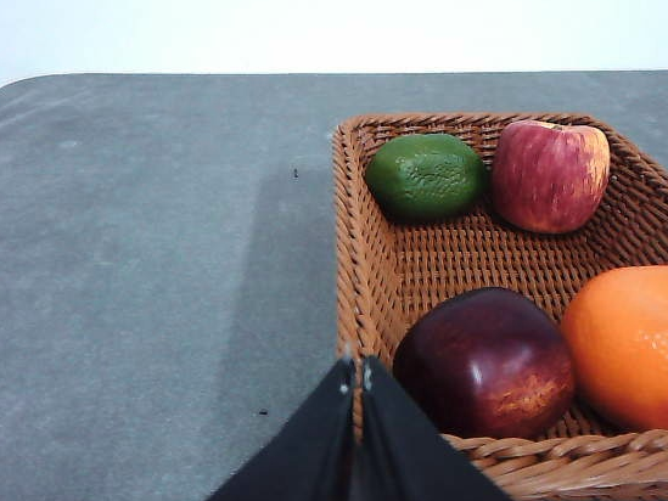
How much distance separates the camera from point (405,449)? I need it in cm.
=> 8.6 centimetres
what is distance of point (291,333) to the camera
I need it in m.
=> 0.308 metres
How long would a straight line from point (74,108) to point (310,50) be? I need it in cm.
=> 28.3 centimetres
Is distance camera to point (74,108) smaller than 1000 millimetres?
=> yes
